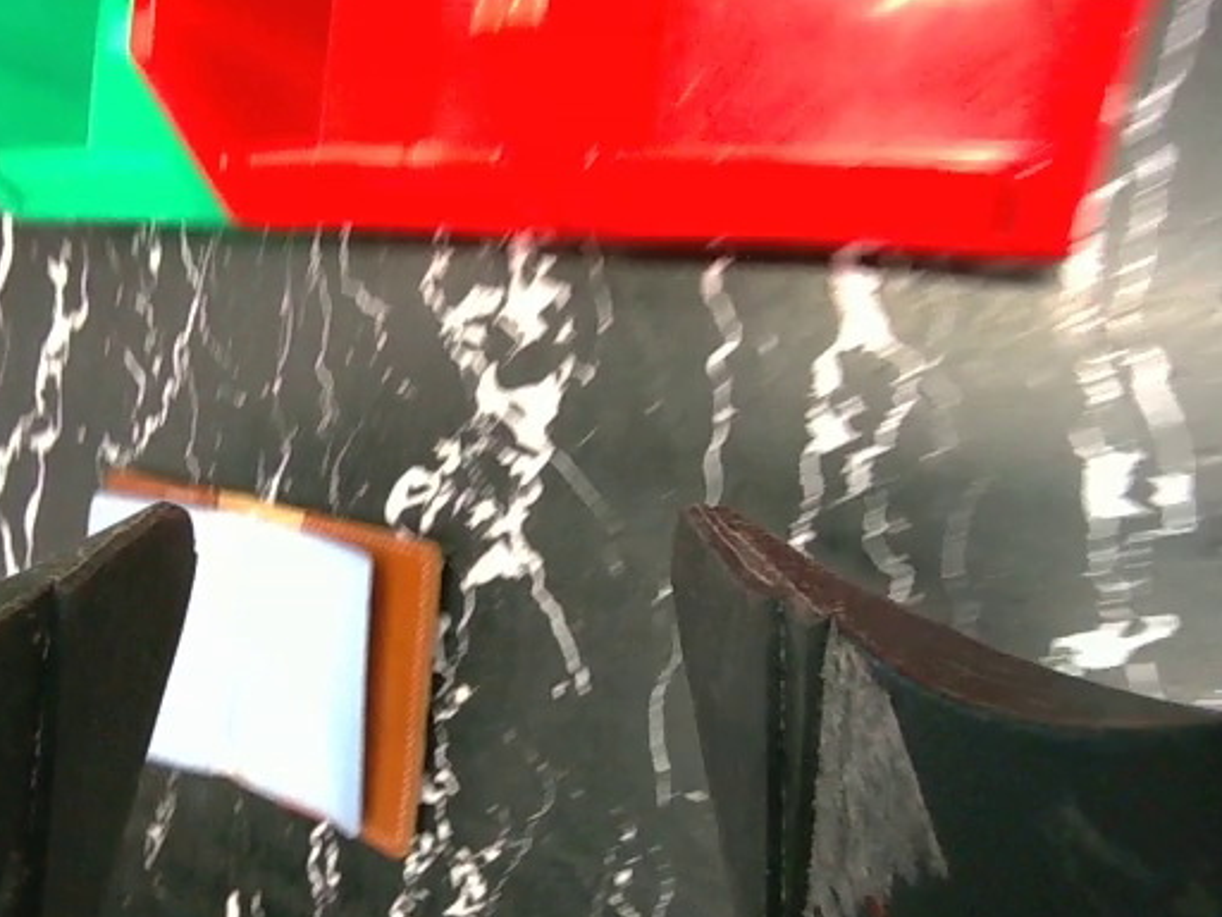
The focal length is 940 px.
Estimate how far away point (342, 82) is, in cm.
32.2
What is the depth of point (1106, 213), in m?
0.224
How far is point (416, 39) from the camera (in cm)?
30.8
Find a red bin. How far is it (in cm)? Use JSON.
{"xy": [748, 39], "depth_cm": 26.0}
